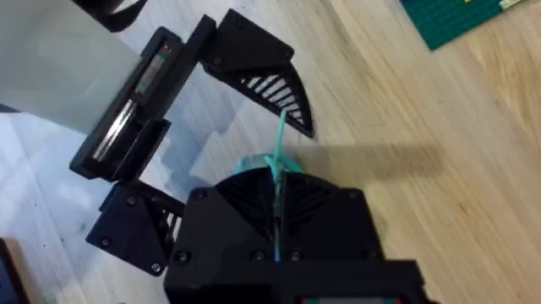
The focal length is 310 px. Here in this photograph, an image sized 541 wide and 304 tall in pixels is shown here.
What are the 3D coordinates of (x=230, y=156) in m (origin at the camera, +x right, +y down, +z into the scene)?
(-0.044, 0.009, 0.312)

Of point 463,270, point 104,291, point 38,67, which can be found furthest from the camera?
point 104,291

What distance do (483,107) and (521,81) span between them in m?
0.041

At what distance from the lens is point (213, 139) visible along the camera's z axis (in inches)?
12.39

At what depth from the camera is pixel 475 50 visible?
29.2cm

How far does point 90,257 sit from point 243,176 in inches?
9.64

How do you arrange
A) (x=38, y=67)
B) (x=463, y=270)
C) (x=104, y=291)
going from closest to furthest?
1. (x=38, y=67)
2. (x=463, y=270)
3. (x=104, y=291)

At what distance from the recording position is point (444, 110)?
0.292 metres

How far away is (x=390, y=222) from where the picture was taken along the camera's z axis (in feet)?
0.955

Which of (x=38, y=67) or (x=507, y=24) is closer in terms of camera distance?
(x=38, y=67)

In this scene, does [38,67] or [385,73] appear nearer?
[38,67]

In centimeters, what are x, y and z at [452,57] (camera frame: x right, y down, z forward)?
(17.0, -8.5, 29.4)

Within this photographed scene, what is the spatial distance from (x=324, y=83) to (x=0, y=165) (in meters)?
0.362

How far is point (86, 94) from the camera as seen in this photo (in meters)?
0.161

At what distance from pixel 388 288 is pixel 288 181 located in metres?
0.099

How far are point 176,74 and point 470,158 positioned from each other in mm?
267

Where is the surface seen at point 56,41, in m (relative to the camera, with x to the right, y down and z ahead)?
(-0.099, -0.048, 0.140)

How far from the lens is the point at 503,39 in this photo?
0.950 feet

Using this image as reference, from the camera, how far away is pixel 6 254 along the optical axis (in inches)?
12.93

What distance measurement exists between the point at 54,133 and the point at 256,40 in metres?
0.269

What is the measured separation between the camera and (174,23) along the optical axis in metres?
0.328

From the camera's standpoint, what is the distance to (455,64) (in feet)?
0.962

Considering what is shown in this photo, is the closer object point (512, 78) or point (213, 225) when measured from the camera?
point (213, 225)
